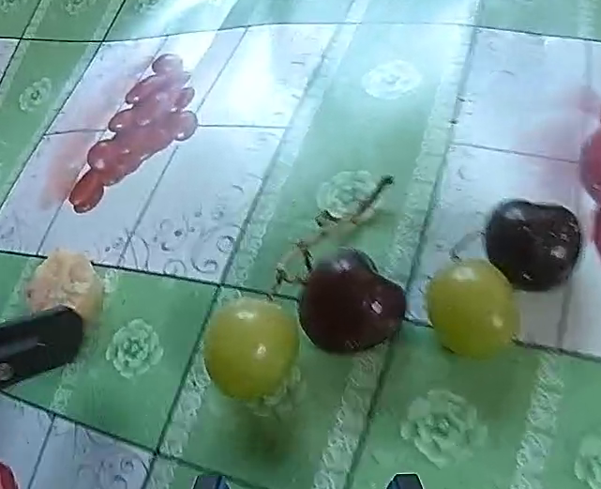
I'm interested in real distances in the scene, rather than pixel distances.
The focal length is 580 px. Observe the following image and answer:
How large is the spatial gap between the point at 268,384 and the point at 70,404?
3.15 inches

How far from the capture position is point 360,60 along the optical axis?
231mm

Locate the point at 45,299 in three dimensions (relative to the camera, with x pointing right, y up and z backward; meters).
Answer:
(-0.093, -0.018, -0.196)

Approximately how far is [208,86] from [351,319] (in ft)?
0.476

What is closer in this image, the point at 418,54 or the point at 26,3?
the point at 418,54

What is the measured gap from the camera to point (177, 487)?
0.158 metres

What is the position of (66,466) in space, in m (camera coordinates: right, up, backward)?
(-0.080, -0.072, -0.173)

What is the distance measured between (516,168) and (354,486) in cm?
11.4

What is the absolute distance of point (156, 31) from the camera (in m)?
0.292

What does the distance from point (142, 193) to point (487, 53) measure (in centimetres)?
14.7

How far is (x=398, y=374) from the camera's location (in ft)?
0.518

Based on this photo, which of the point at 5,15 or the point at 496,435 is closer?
the point at 496,435

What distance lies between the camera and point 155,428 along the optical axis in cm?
17.1

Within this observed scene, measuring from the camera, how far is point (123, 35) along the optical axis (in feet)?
0.984

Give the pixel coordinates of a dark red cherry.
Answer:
[352, 302]

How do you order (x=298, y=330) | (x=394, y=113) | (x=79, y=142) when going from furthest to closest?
(x=79, y=142)
(x=394, y=113)
(x=298, y=330)

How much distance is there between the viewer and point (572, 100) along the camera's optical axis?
19.2 cm

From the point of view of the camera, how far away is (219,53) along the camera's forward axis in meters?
0.261

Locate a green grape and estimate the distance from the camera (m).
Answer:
(251, 349), 0.153 m
